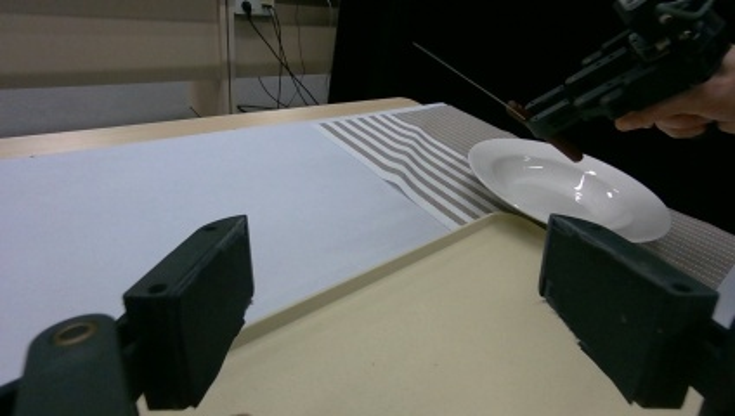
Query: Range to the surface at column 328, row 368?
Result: About 8.9 in.
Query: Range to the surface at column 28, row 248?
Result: About 10.6 in.
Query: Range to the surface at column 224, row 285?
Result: About 3.3 in.
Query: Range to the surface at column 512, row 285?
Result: About 12.3 in.
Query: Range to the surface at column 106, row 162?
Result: About 14.8 in.
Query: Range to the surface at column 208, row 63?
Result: About 65.0 in.
